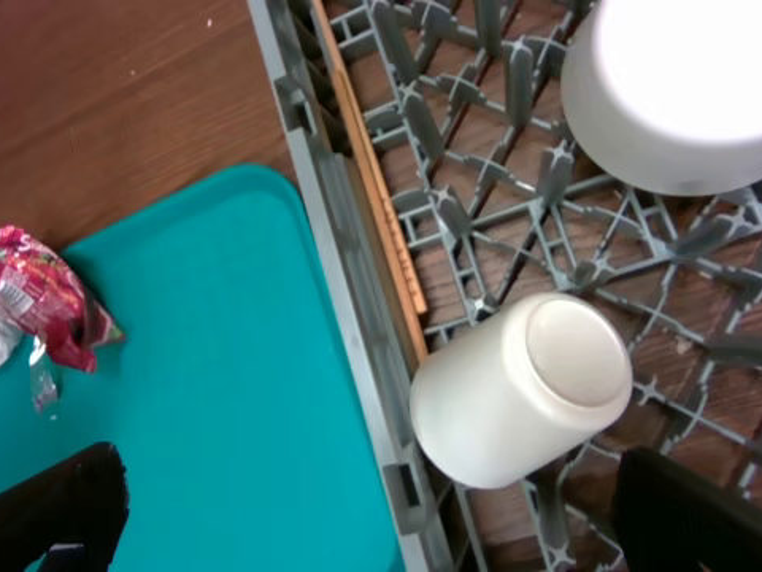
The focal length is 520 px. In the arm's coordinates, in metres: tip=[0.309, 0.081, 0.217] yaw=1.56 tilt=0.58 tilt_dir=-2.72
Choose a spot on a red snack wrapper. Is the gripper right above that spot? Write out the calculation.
Red snack wrapper: at (32, 285)
Where the gripper would land: (447, 394)
Error right in the image: about -0.315 m
Error up in the image: about 0.059 m
Image right, in the arm's axes = (cos(yaw), sin(yaw)) = (cos(1.56), sin(1.56)) = (0.011, 1.000)
Image up, in the arm's axes = (-sin(yaw), cos(yaw)) = (-1.000, 0.011)
Move = error right * image right + error up * image up = -0.315 * (0.011, 1.000) + 0.059 * (-1.000, 0.011) = (-0.062, -0.314) m
Target = tip + move = (0.309, 0.081) + (-0.062, -0.314) = (0.247, -0.233) m
Distance to move = sqrt((-0.062)^2 + (-0.314)^2) = 0.320 m
Lined up (within 0.02 m)? 0.320 >= 0.02, so no
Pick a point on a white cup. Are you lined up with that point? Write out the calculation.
White cup: at (707, 80)
Where the gripper would land: (447, 394)
Error right in the image: about 0.105 m
Error up in the image: about 0.126 m
Image right, in the arm's axes = (cos(yaw), sin(yaw)) = (cos(1.56), sin(1.56)) = (0.011, 1.000)
Image up, in the arm's axes = (-sin(yaw), cos(yaw)) = (-1.000, 0.011)
Move = error right * image right + error up * image up = 0.105 * (0.011, 1.000) + 0.126 * (-1.000, 0.011) = (-0.125, 0.106) m
Target = tip + move = (0.309, 0.081) + (-0.125, 0.106) = (0.184, 0.187) m
Distance to move = sqrt((-0.125)^2 + 0.106^2) = 0.164 m
Lined up (within 0.02 m)? 0.164 >= 0.02, so no
